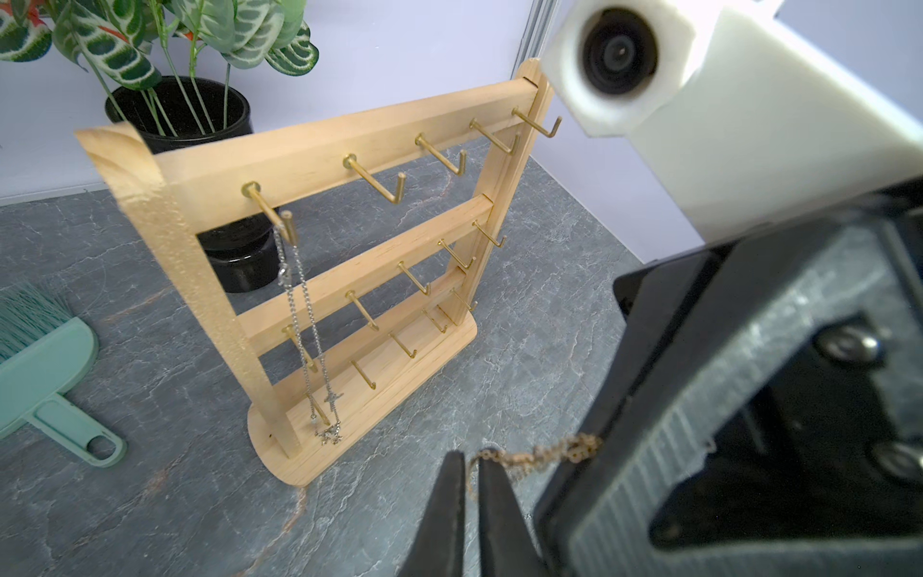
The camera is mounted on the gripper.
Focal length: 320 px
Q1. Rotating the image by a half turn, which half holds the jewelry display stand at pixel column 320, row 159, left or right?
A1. right

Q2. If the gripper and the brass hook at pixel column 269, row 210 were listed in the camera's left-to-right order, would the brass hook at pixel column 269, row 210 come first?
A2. yes

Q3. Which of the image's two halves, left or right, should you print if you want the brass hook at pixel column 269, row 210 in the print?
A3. left

